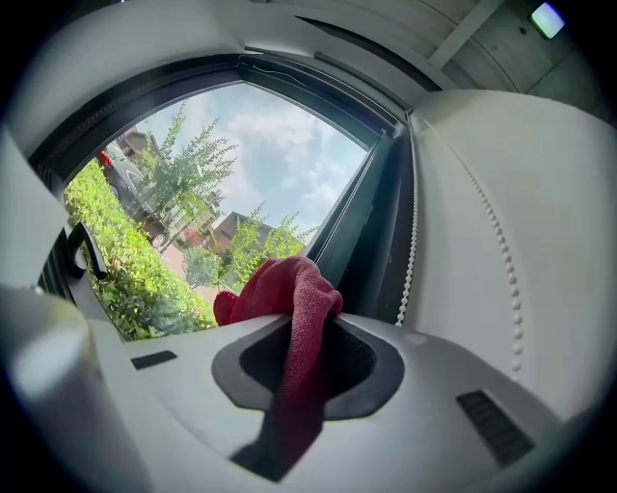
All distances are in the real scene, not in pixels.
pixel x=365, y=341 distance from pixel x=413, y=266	3.6 inches.
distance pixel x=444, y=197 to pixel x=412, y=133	15.8 inches.
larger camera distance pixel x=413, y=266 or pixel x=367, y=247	Pixel x=367, y=247.
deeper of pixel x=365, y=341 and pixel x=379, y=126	Pixel x=379, y=126.
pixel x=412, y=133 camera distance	13.4 inches.
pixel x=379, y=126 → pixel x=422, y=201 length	14.9 inches.
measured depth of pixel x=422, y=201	6.3 inches.
